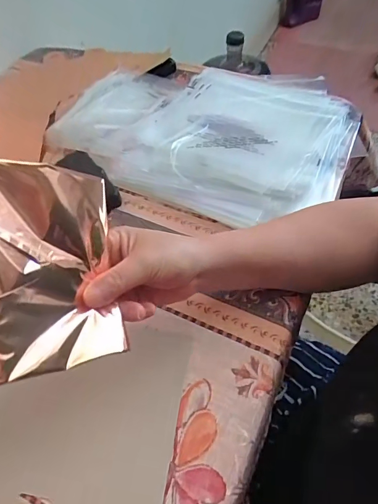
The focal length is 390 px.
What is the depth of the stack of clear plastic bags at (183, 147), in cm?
55.3
